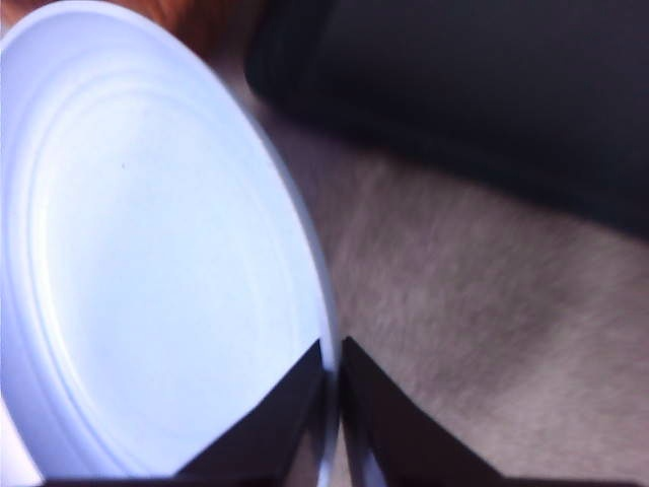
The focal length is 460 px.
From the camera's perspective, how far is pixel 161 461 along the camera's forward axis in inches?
6.63

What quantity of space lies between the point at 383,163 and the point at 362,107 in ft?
0.11

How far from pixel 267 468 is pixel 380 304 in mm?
162

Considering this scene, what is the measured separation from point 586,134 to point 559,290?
6.5cm

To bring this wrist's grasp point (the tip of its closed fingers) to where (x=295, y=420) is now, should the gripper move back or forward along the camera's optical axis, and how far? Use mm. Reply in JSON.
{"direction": "back", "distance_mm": 44}

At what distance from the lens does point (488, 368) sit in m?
0.20

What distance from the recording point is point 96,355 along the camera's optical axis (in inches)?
7.70

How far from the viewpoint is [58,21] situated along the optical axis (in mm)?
139

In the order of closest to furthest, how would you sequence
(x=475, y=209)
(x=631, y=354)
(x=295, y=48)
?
(x=631, y=354)
(x=475, y=209)
(x=295, y=48)

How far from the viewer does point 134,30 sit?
0.13m

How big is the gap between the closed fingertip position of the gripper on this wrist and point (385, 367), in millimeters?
106

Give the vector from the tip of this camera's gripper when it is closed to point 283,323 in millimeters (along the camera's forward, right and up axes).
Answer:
(8, -15, 6)

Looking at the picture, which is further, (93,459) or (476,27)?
(476,27)

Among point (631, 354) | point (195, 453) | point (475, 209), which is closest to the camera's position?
point (195, 453)

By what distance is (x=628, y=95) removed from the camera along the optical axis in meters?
0.18

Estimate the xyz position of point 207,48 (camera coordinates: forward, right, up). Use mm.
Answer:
(279, -76, 118)

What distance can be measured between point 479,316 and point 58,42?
190 millimetres

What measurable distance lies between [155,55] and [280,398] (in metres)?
0.10

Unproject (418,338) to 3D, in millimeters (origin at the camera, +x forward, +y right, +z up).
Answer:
(215, 40, -45)

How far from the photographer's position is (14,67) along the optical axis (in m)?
0.16

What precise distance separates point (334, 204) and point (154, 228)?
0.10 metres

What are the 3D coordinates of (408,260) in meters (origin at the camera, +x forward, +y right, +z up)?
(0.221, 0.037, -0.009)

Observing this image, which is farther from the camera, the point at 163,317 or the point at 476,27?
the point at 476,27

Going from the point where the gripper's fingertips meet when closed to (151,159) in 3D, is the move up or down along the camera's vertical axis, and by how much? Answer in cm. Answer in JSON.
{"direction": "up", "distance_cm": 5.8}

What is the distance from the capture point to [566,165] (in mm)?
191

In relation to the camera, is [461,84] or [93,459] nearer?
[93,459]

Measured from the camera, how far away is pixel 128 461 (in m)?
0.18
